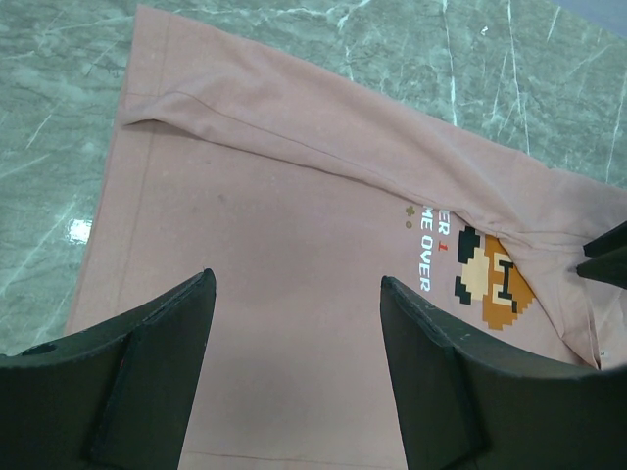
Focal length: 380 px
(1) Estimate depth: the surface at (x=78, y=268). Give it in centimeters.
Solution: 28.0 centimeters.
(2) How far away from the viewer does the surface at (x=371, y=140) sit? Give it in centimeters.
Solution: 37.5 centimeters.
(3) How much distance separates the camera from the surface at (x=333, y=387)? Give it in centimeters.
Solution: 33.3 centimeters.
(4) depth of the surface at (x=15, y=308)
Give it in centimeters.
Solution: 26.4 centimeters.
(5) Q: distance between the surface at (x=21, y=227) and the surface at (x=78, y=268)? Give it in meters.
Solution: 0.048 meters.
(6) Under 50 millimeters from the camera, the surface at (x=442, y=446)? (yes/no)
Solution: No.
